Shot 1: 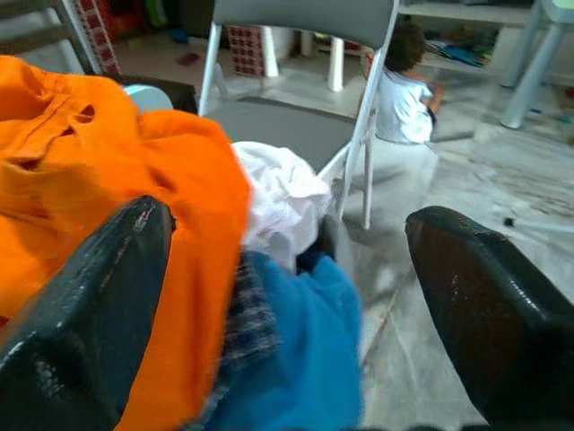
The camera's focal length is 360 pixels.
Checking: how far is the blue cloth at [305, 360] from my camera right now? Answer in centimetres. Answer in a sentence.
The blue cloth at [305, 360] has a depth from the camera of 21.1 cm.
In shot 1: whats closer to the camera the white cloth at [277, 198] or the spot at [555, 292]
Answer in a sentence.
Of the white cloth at [277, 198] and the spot at [555, 292], the shallower in depth is the spot at [555, 292].
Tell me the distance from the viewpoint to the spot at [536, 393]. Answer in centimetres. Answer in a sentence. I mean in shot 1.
The spot at [536, 393] has a depth from the camera of 6.0 cm.
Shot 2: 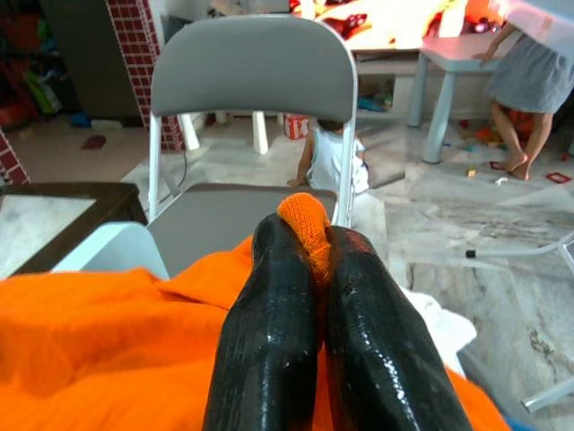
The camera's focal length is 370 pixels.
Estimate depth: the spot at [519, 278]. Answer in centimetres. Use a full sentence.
The distance between the camera and the spot at [519, 278] comes out to 111.5 cm.
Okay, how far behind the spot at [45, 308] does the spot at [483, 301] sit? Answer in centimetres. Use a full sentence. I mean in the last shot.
The depth of the spot at [483, 301] minus the depth of the spot at [45, 308] comes out to 92.8 cm.
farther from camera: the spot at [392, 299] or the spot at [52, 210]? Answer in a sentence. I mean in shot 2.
Of the spot at [392, 299] and the spot at [52, 210], the one with the larger depth is the spot at [52, 210].
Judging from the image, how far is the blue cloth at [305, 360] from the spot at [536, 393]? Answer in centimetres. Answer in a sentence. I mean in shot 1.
The real-world distance between the blue cloth at [305, 360] and the spot at [536, 393] is approximately 16.3 cm.
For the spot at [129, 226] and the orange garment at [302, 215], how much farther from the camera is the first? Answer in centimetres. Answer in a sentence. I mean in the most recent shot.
The range offset of the spot at [129, 226] beyond the orange garment at [302, 215] is 25.8 cm.
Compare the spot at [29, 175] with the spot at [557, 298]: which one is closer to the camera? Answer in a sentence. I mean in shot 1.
Of the spot at [29, 175] and the spot at [557, 298], nearest the camera position is the spot at [557, 298].
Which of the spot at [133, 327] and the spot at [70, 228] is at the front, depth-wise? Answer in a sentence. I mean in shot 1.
Between the spot at [133, 327] and the spot at [70, 228], the one more in the foreground is the spot at [133, 327].
